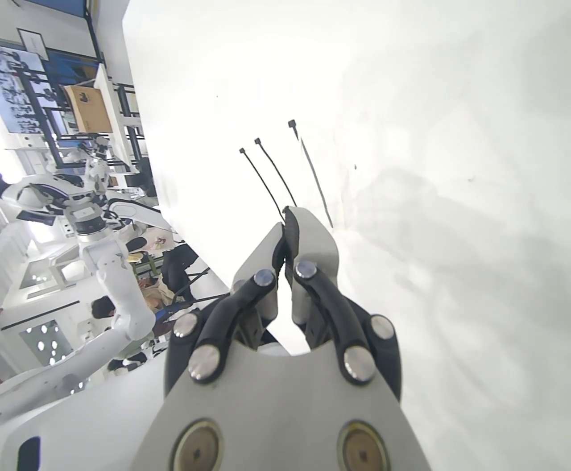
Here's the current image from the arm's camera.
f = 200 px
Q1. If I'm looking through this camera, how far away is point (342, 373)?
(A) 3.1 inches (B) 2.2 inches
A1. (B) 2.2 inches

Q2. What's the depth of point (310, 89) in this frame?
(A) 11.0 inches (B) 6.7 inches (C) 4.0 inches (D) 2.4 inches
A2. (B) 6.7 inches

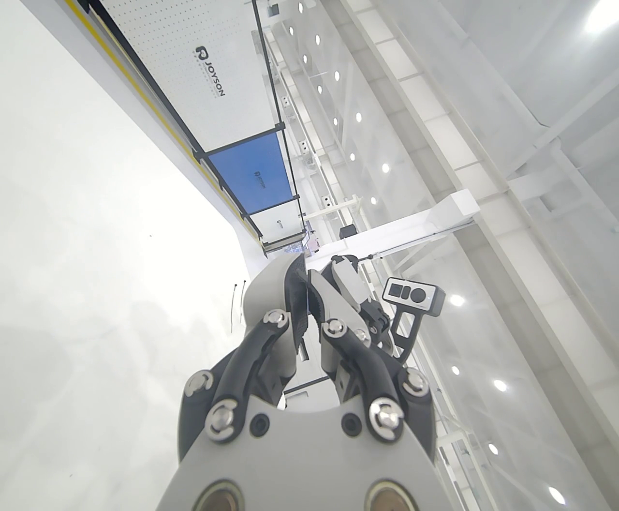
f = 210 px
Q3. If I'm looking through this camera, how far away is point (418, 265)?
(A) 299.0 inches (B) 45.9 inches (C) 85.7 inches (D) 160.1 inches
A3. (D) 160.1 inches

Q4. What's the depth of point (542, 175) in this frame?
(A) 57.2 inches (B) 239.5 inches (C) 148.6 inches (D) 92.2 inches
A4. (D) 92.2 inches

